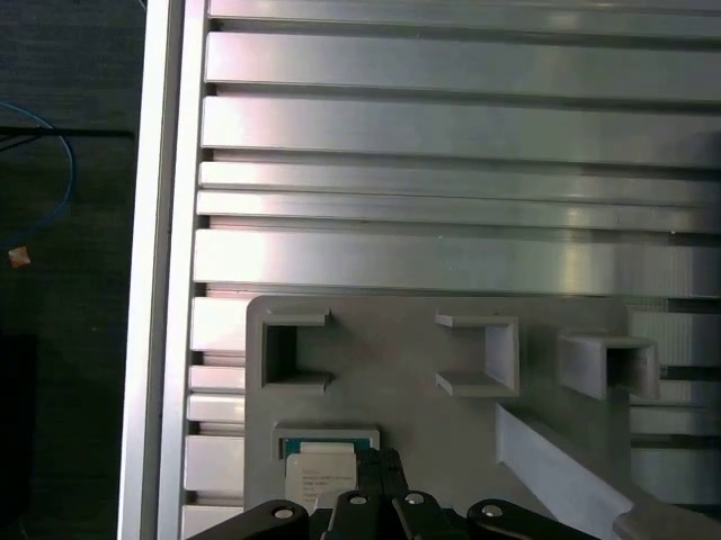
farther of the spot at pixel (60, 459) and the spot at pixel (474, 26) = the spot at pixel (60, 459)
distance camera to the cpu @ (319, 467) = 9.2 in
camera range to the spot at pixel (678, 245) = 10.4 in
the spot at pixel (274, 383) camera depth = 8.5 in
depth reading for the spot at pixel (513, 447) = 9.0 in
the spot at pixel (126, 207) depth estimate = 43.7 in
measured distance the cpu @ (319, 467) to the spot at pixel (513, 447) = 4.0 in
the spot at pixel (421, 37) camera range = 10.5 in
